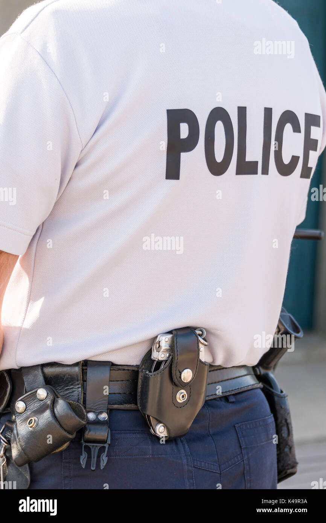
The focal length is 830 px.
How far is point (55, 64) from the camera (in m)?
1.05
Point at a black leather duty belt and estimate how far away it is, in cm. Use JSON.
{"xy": [127, 383], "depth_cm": 114.7}
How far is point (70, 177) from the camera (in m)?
1.08
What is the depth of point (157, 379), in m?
1.12
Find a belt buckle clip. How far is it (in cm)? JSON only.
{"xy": [95, 453], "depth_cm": 111.4}
